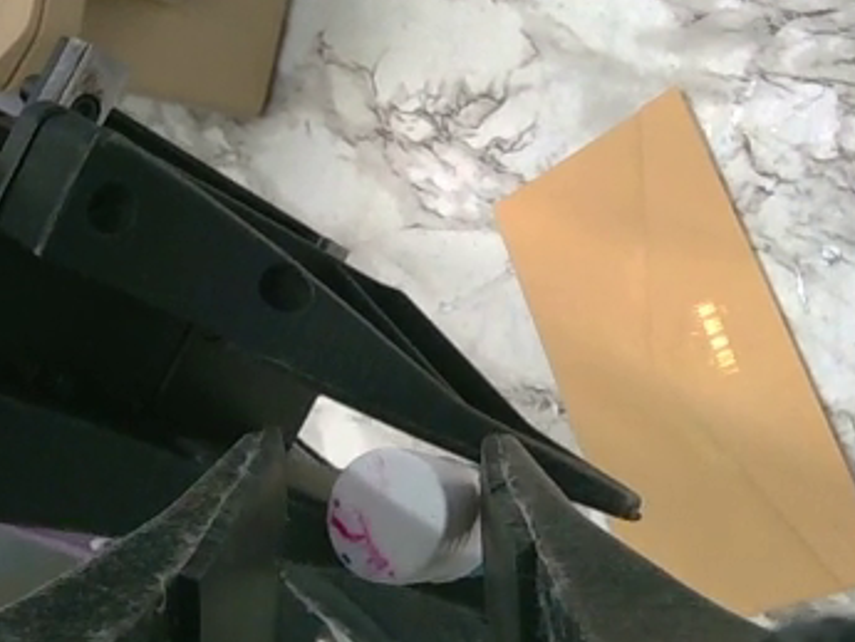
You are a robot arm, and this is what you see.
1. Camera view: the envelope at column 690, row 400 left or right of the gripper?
Right
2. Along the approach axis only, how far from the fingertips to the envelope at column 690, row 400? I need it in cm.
Approximately 16.3 centimeters
